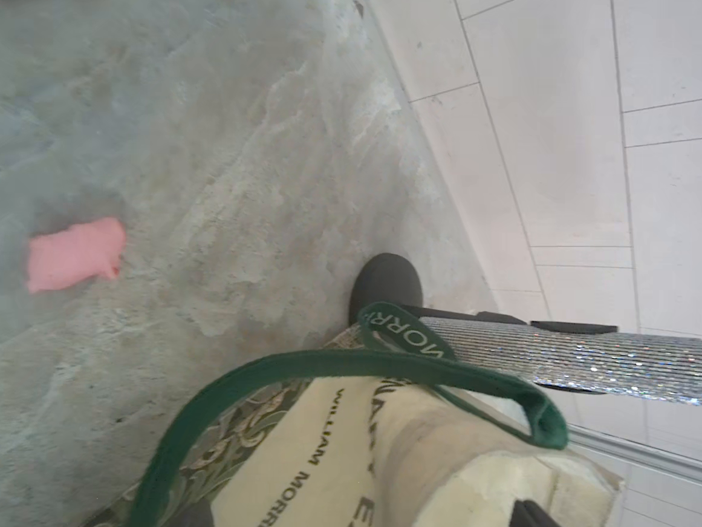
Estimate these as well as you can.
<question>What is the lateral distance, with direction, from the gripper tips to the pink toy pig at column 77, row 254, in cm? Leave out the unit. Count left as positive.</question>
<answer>14.8</answer>
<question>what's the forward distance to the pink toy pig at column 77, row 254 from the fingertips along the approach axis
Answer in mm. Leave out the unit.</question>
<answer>128</answer>
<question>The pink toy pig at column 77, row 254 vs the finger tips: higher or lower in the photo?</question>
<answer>higher</answer>
